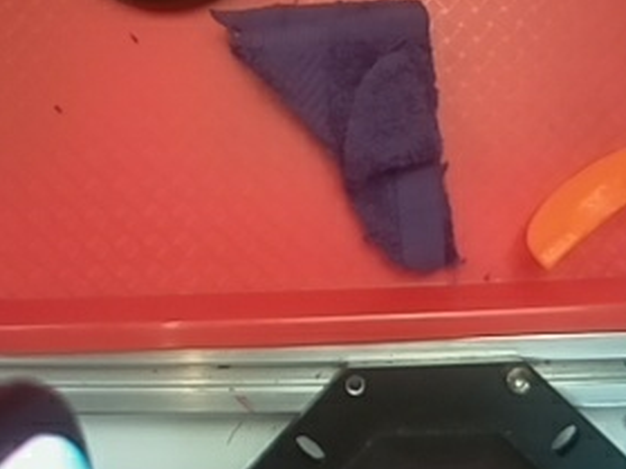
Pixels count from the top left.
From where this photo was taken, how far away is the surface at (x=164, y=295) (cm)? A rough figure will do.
29 cm.
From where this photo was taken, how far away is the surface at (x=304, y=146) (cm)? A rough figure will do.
28 cm.
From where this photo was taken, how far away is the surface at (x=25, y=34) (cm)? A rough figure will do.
28 cm.
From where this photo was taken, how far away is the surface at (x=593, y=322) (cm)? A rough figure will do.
27 cm.
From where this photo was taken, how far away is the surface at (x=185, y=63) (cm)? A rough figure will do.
28 cm.
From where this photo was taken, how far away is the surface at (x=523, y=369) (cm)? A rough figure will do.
26 cm.
